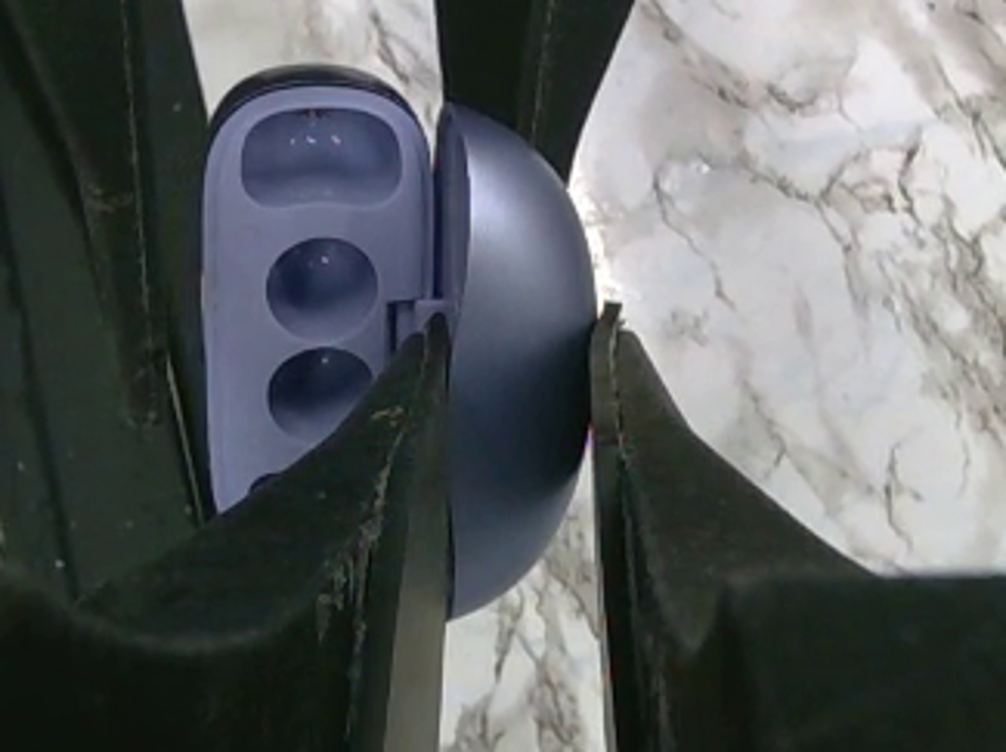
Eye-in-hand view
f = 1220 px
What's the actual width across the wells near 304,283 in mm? Roughly 13 millimetres.
